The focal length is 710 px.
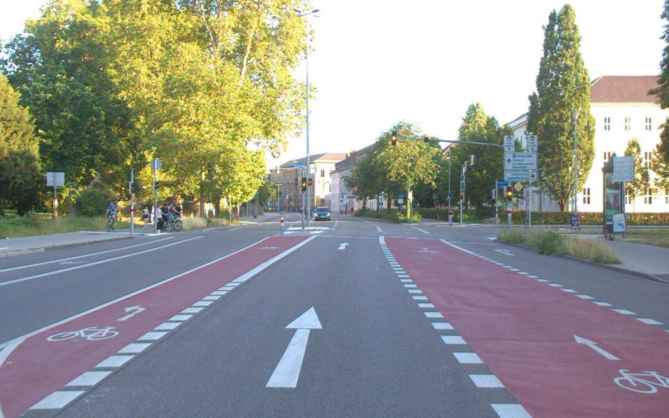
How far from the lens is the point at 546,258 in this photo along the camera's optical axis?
76.0 ft

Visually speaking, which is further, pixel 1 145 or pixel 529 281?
pixel 1 145

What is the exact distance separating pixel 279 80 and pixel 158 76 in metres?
11.9

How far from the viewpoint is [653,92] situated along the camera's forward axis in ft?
119

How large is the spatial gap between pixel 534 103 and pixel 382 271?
2425 inches

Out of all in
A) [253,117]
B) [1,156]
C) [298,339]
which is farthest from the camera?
[253,117]

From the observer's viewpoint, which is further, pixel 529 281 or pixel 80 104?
pixel 80 104

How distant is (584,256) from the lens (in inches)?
913

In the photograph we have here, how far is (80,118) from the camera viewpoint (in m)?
73.1

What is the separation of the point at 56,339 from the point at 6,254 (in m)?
18.0

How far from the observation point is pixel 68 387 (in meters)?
5.95

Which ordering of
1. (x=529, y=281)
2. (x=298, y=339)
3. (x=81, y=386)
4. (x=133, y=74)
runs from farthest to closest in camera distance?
(x=133, y=74)
(x=529, y=281)
(x=298, y=339)
(x=81, y=386)

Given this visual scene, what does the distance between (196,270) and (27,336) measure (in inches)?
321

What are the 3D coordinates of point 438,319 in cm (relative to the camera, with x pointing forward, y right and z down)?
(957, 140, 142)

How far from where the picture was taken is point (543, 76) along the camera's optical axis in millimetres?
72929

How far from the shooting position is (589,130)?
70.9 m

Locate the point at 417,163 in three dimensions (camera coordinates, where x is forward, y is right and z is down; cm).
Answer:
(7402, 866, -454)

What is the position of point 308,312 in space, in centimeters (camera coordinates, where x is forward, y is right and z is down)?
(1014, -37, 141)

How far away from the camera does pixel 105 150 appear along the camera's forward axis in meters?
77.5

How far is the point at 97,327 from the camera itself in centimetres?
891

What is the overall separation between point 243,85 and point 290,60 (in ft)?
18.4

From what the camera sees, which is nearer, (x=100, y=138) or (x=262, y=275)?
(x=262, y=275)

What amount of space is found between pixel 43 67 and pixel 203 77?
25.4 metres
